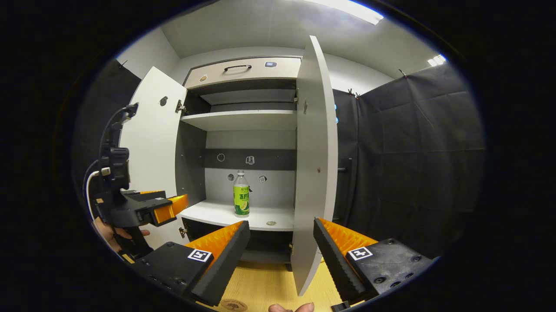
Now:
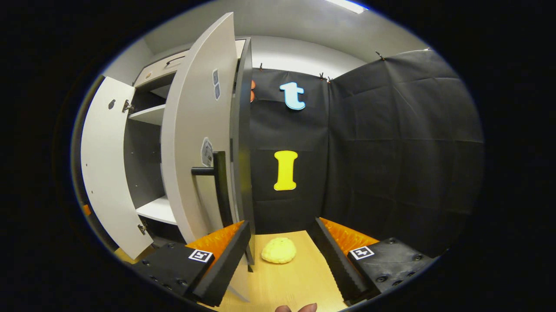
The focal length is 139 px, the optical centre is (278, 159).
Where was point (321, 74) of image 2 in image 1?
[350, 90]
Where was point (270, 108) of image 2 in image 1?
hidden
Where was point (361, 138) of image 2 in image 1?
[388, 151]
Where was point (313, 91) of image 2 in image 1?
[344, 107]
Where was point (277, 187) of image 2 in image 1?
hidden
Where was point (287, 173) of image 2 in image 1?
hidden
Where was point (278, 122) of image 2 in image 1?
hidden
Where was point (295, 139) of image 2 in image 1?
hidden
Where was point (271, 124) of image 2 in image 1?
hidden
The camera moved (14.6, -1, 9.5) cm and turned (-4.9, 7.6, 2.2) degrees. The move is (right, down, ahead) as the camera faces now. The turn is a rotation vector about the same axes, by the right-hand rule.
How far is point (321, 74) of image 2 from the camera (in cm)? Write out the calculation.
Match in image 1: (350, 90)
Lens distortion: too large to triangulate
Depth ~ 107.8 cm
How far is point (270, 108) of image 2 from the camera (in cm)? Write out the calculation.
Match in image 1: hidden, so can't triangulate
Depth ~ 97.9 cm
